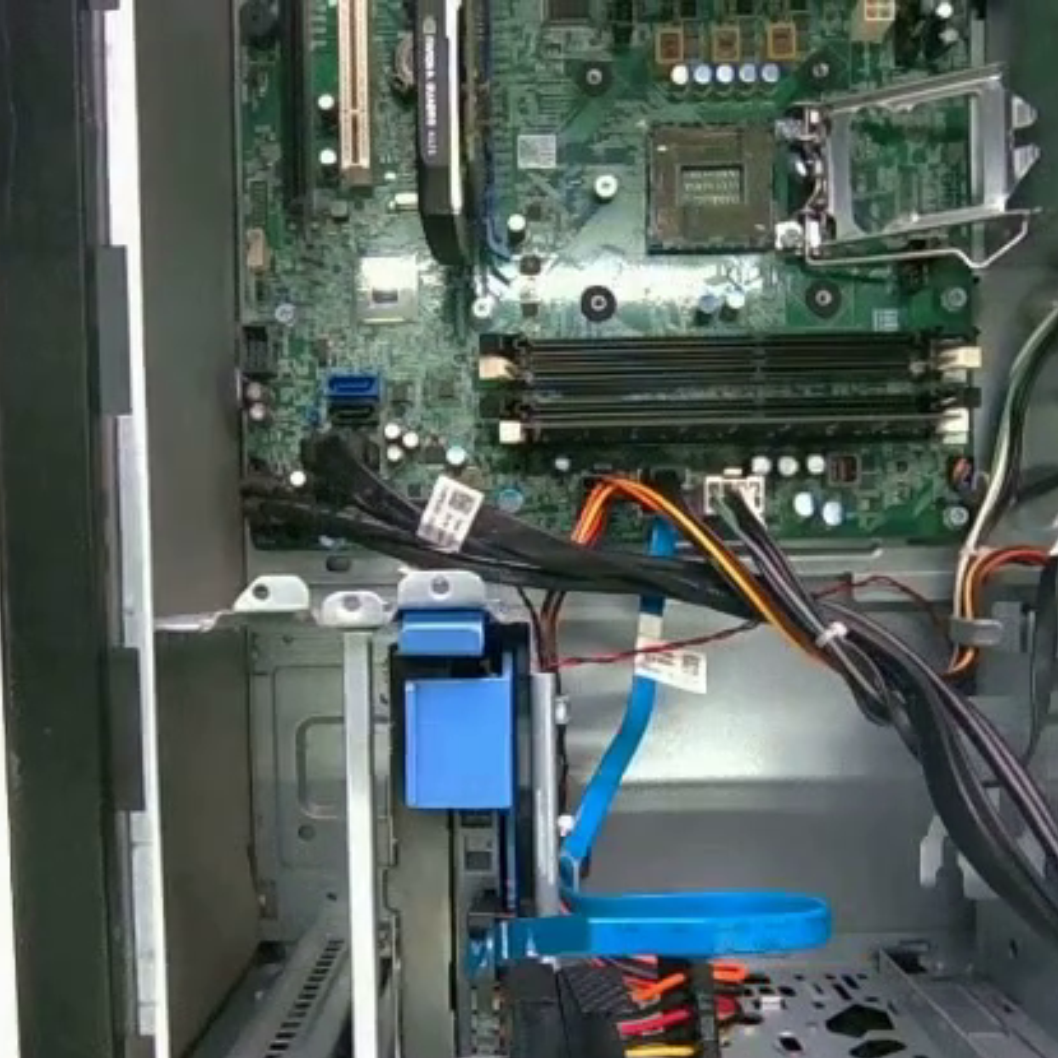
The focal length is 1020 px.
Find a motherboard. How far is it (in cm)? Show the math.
Position in the image: (702, 205)
Edge pixels: (243, 271), (970, 271)
Size in pixels = 970 − 243 = 727 px
True size ≈ 24.0 cm
Depth = focal length × true size / size in pixels = 1020 × 24.0 / 727 = 33.7 cm
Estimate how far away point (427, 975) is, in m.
0.209
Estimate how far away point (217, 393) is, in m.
0.307
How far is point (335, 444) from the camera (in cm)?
29.0
